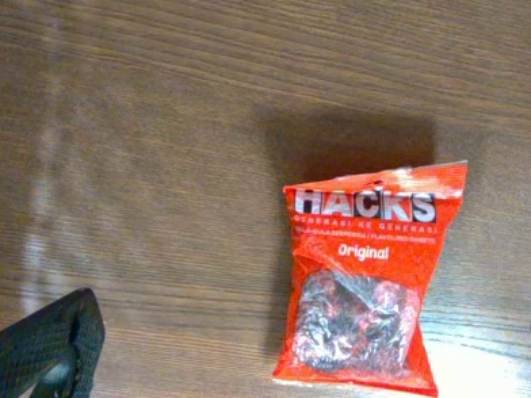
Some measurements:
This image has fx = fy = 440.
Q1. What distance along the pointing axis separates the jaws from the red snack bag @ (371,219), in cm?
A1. Roughly 15.6 cm

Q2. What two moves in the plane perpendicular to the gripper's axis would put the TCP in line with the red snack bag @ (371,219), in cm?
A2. Right by 3.1 cm and down by 8.3 cm

